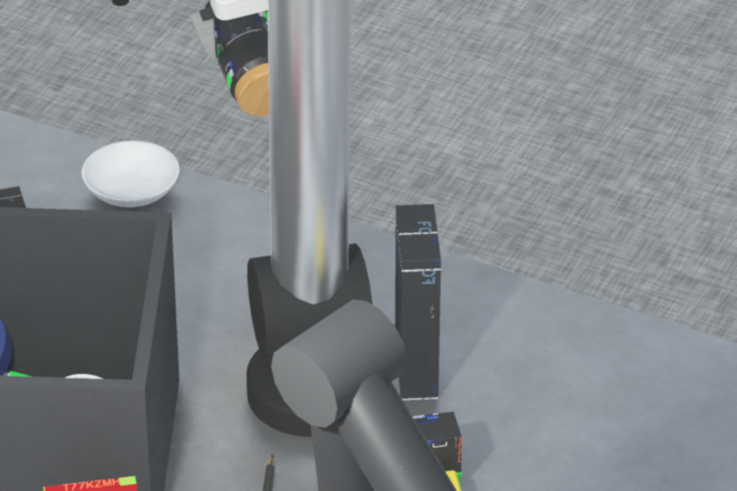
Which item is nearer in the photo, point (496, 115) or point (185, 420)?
point (185, 420)

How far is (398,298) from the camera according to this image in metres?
3.26

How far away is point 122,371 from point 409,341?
0.30 meters

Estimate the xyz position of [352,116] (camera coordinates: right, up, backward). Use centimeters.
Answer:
(-2.4, 19.8, -498.3)

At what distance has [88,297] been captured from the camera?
10.640ft

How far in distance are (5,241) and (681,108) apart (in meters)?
1.99

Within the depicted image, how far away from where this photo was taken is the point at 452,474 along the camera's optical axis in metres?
3.16

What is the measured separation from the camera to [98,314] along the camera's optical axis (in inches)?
128.23

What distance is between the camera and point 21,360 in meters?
3.30

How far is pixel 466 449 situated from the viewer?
10.646 ft

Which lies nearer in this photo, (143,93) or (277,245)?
(277,245)

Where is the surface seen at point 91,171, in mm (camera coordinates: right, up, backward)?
(-303, 81, -3563)

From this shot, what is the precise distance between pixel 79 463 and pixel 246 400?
296mm

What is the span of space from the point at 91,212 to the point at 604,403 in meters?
0.56

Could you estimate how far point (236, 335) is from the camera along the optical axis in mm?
3378

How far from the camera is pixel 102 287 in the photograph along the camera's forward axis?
323.4cm

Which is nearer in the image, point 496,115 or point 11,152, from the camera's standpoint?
point 11,152
